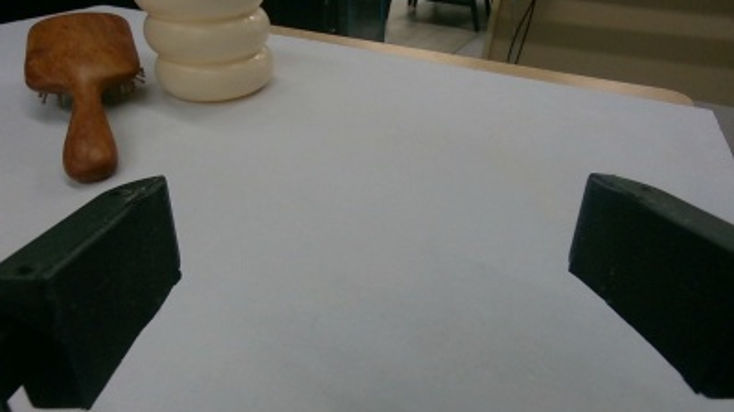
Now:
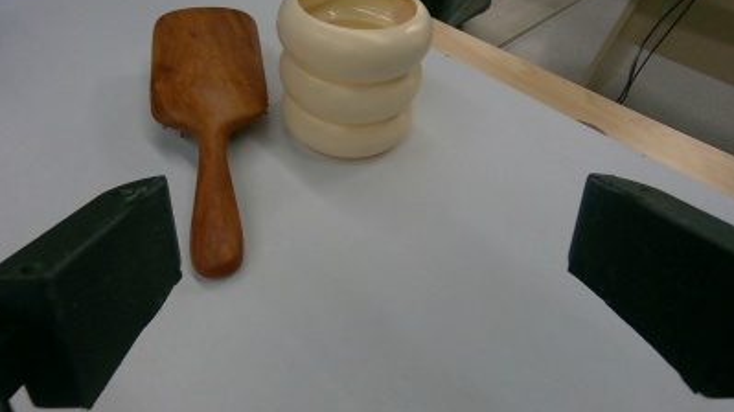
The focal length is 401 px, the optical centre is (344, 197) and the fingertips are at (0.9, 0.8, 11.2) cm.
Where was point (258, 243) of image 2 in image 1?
[136, 156]
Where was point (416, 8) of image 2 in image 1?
out of view
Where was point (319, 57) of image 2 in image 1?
out of view
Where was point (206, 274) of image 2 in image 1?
[80, 178]
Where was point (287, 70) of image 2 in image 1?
[152, 32]
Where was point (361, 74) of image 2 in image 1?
[212, 9]
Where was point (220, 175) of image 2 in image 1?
[92, 109]
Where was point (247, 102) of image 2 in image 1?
[118, 63]
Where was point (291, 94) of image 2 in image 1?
[161, 54]
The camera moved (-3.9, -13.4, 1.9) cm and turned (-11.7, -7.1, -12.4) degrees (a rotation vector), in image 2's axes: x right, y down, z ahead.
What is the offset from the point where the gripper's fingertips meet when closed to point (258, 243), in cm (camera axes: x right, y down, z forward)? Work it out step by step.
Same point in image 1: (136, 156)
Lens distortion: small
Without the rotation = (136, 156) rotated by (11.7, 7.1, 12.4) degrees = (208, 36)
Parallax in y = 36 - 243 = -207 px
Pixels from centre = 36 - 197 = -161 px
Depth = (focal length * move down - pixels from centre * move ahead) / parallax = (401 * (-13.4) - (-161) * 1.9) / (-207) = (-5373.4 - (-305.9)) / (-207) = -5067.5 / (-207) = 24.5 cm
Right of the camera = (x - centre x) * depth / focal length = (258 - 344) * 24.5 / 401 = -5.3 cm
Down from the camera = (y - centre y) * depth / focal length = (243 - 197) * 24.5 / 401 = 2.8 cm
Offset = (right, down, depth) - fingertips = (-5.3, 2.8, 24.5) - (0.9, 0.8, 11.2) = (-6.2, 2.0, 13.3) cm
Between the fingers? no
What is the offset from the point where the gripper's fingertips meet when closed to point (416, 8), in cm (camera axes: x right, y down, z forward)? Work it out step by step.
Same point in image 1: out of view, so can't triangulate
Depth by eye ~ 26.0 cm
Right of the camera = (x - centre x) * depth / focal length = (416 - 344) * 26.0 / 401 = 4.7 cm
Down from the camera = (y - centre y) * depth / focal length = (8 - 197) * 26.0 / 401 = -12.3 cm
Offset = (right, down, depth) - fingertips = (4.7, -12.3, 26.0) - (0.9, 0.8, 11.2) = (3.8, -13.1, 14.8) cm
Between the fingers? no
